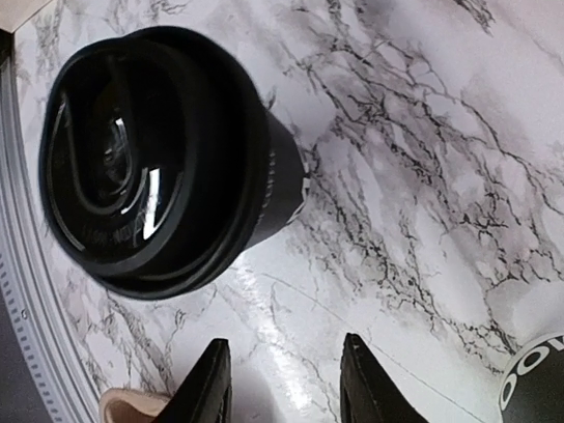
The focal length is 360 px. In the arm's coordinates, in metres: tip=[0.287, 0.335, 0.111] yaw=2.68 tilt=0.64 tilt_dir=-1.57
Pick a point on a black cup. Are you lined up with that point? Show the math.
Black cup: at (229, 185)
Going straight down, the gripper lands at: (342, 284)
Offset right in the image ~ -0.012 m
Offset up in the image ~ 0.048 m
Image right, in the arm's axes = (cos(yaw), sin(yaw)) = (cos(2.68), sin(2.68)) = (-0.895, 0.445)
Image up, in the arm's axes = (-sin(yaw), cos(yaw)) = (-0.445, -0.895)
Move = offset right * image right + offset up * image up = -0.012 * (-0.895, 0.445) + 0.048 * (-0.445, -0.895) = (-0.011, -0.048) m
New position = tip + move = (0.287, 0.335) + (-0.011, -0.048) = (0.276, 0.287) m
Length of the move = sqrt((-0.011)**2 + (-0.048)**2) = 0.049 m
Lined up (within 0.02 m)? 0.049 >= 0.02, so no
